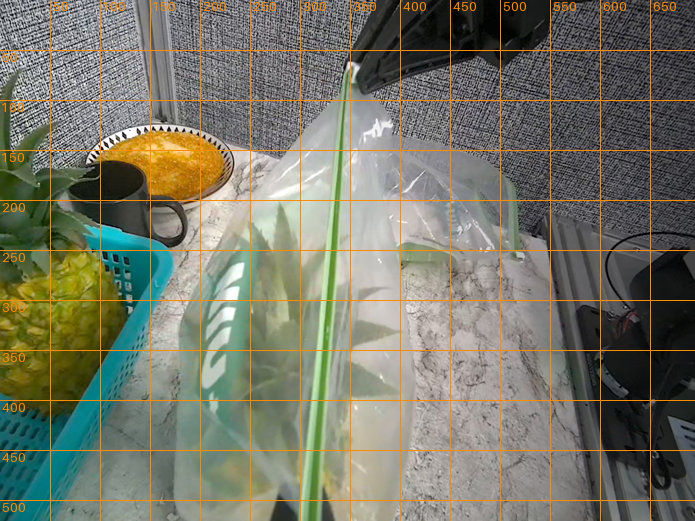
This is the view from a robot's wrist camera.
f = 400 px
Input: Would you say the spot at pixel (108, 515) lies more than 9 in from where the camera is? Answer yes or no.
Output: Yes.
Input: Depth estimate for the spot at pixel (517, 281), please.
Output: 23.2 in.
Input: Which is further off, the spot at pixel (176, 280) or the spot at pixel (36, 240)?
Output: The spot at pixel (176, 280).
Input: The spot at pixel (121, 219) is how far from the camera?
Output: 15.7 in.
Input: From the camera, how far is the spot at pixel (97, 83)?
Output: 23.2 in.
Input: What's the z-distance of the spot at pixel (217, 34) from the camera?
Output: 26.1 in.
